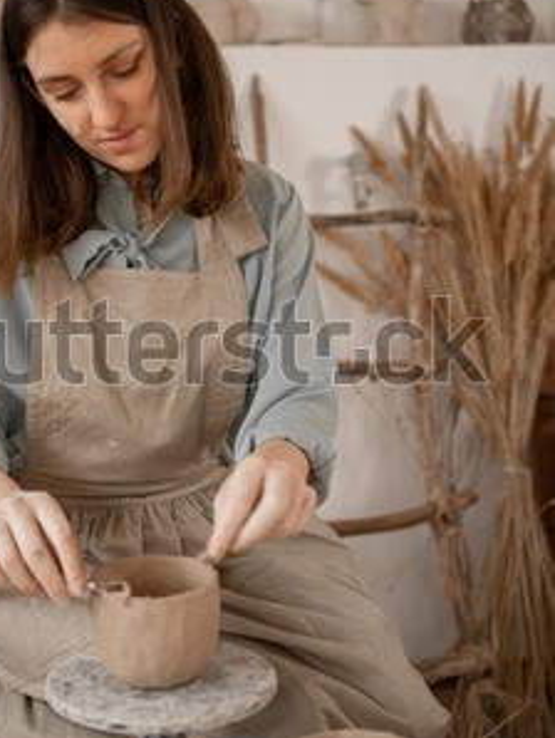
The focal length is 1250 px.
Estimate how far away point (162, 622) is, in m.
1.070
